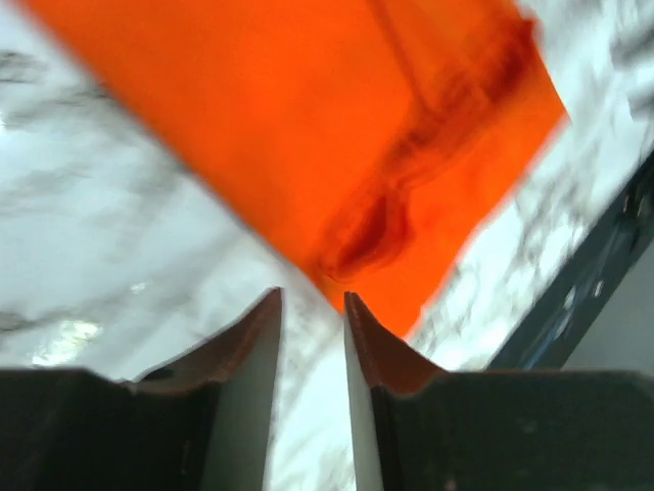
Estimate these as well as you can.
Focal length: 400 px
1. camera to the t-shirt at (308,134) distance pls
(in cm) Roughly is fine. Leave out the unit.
19
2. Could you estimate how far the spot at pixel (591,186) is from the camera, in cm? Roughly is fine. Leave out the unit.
36
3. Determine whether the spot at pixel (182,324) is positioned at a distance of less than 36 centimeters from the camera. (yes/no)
yes
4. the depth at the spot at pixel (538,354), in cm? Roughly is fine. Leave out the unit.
40
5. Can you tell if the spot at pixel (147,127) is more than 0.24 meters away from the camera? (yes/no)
no
